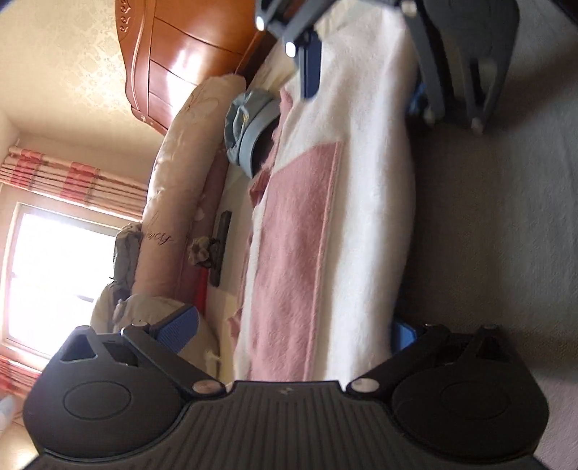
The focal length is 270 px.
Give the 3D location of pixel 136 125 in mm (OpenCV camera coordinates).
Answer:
(-1146, -896, 1676)

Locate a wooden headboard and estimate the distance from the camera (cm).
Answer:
[181, 54], 80.6 cm

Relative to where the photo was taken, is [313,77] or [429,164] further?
[313,77]

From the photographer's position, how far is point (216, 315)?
0.51 meters

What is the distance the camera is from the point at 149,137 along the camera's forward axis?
1.85m

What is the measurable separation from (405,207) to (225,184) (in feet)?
2.15

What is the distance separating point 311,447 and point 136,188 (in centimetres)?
248.7

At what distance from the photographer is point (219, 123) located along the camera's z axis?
2.481 ft

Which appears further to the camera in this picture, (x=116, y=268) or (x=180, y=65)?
(x=180, y=65)

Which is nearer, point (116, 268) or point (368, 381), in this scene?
point (368, 381)

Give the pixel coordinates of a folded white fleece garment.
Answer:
(361, 217)

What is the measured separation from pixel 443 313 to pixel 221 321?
1.384 ft

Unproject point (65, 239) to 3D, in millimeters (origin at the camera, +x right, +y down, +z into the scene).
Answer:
(-2122, -48, 1932)

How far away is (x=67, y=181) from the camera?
176.6cm

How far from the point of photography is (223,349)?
435 millimetres

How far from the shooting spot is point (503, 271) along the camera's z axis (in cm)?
8.7

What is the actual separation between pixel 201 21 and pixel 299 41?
31.71 inches

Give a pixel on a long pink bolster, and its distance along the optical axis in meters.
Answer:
[181, 181], 0.713 meters

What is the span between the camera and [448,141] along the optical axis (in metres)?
0.12

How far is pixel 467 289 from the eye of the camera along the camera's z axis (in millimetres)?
102
